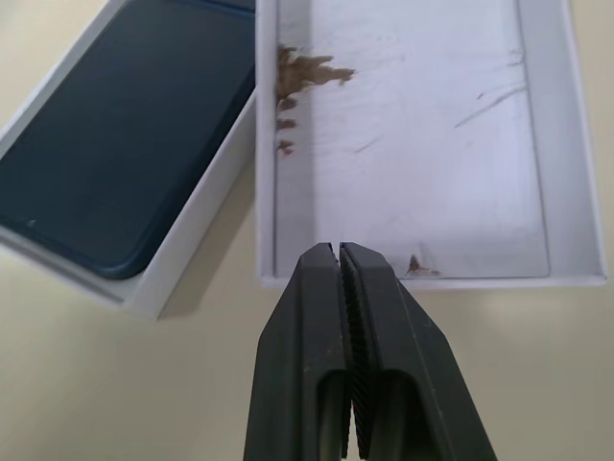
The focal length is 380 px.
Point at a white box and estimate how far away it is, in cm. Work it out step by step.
Pixel: (446, 160)
Endpoints: (257, 144), (589, 144)
Size in pixels = 589 - 257 = 332 px
Real size ≈ 11.0 cm
Distance from the camera = focal length × real size / size in pixels = 380 × 11.0 / 332 = 12.6 cm
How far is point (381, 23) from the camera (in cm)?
14.3
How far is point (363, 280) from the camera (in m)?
0.073
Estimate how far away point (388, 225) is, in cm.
12.7
